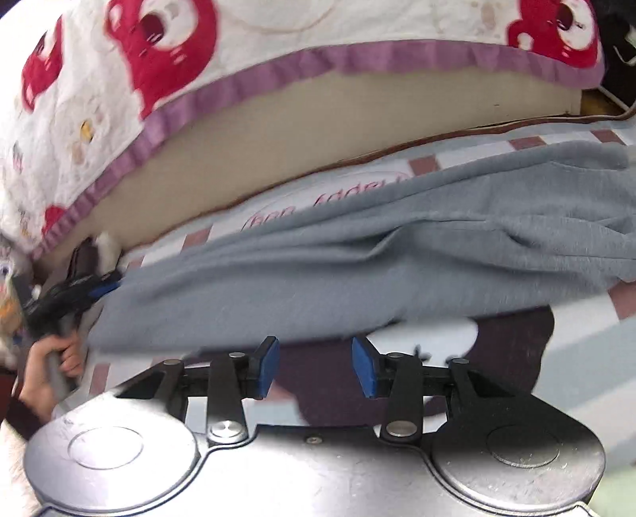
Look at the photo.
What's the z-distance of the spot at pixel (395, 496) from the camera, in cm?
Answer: I'd estimate 3.7 cm.
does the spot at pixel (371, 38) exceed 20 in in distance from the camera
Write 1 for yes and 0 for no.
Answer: 0
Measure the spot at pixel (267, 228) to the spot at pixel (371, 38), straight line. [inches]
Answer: Best guess: 12.5 in.
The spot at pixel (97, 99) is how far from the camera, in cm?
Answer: The depth is 31.1 cm.
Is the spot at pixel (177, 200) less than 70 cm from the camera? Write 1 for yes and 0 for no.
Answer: 1
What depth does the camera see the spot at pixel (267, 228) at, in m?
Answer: Close to 0.386 m.
